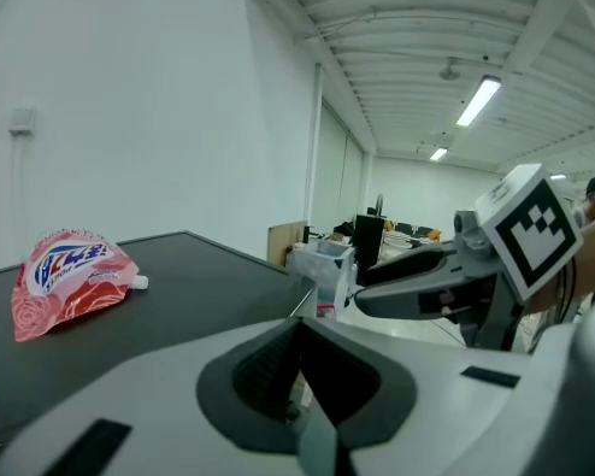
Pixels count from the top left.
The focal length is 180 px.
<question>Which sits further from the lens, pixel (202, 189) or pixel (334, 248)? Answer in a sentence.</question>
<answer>It would be pixel (334, 248).</answer>
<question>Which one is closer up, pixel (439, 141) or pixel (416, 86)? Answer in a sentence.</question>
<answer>The nearer one is pixel (416, 86).</answer>
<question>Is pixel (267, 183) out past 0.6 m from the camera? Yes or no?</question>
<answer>yes</answer>
